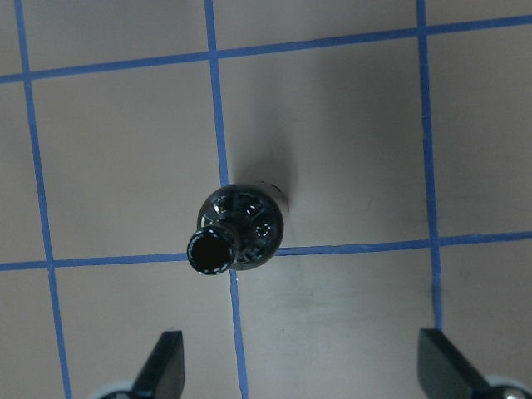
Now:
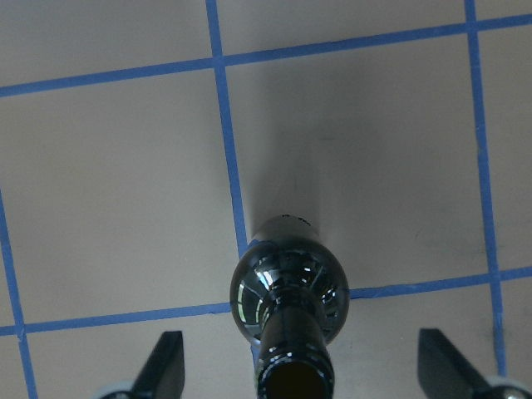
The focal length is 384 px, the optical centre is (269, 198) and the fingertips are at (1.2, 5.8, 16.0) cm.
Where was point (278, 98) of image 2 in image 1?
[260, 86]
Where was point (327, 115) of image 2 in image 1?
[299, 102]
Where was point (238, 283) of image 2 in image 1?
[201, 216]
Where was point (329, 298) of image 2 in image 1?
[265, 230]
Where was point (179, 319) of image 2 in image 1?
[174, 263]
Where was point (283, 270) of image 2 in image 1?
[234, 205]
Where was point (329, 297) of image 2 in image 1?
[265, 229]
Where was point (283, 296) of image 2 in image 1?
[227, 218]
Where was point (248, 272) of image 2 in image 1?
[209, 207]
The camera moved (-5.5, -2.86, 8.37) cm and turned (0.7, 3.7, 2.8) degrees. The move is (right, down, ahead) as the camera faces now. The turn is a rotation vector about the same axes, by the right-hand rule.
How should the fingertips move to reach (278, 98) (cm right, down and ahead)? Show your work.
In image 1: (260, 86)
Lens distortion: small
Corrected for the turn = (260, 86) rotated by (-0.7, -3.7, -2.8) degrees = (230, 92)
Disparity in x = 230 - 278 = -48 px
Pixels from centre = 230 - 269 = -39 px
Depth = (focal length × move right - pixels from centre × move ahead) / disparity = (384 × (-5.5) - (-39) × 8.37) / (-48) = (-2112 - (-326.43)) / (-48) = -1785.57 / (-48) = 37.2 cm
Right of the camera = (x - centre x) × depth / focal length = (278 - 269) × 37.2 / 384 = 0.9 cm
Down from the camera = (y - centre y) × depth / focal length = (98 - 198) × 37.2 / 384 = -9.7 cm
From the fingertips = (right, down, depth) - fingertips = (0.9, -9.7, 37.2) - (1.2, 5.8, 16.0) = (-0.3, -15.5, 21.2) cm
Would closing now pinch that exact spot? no
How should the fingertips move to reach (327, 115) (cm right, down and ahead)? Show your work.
In image 1: (299, 102)
Lens distortion: small
Corrected for the turn = (299, 102) rotated by (-0.7, -3.7, -2.8) degrees = (270, 106)
Disparity in x = 270 - 327 = -57 px
Pixels from centre = 270 - 269 = 1 px
Depth = (focal length × move right - pixels from centre × move ahead) / disparity = (384 × (-5.5) - 1 × 8.37) / (-57) = (-2112 - 8.37) / (-57) = -2120.37 / (-57) = 37.2 cm
Right of the camera = (x - centre x) × depth / focal length = (327 - 269) × 37.2 / 384 = 5.6 cm
Down from the camera = (y - centre y) × depth / focal length = (115 - 198) × 37.2 / 384 = -8.0 cm
From the fingertips = (right, down, depth) - fingertips = (5.6, -8.0, 37.2) - (1.2, 5.8, 16.0) = (4.4, -13.8, 21.2) cm
Would closing now pinch that exact spot? no
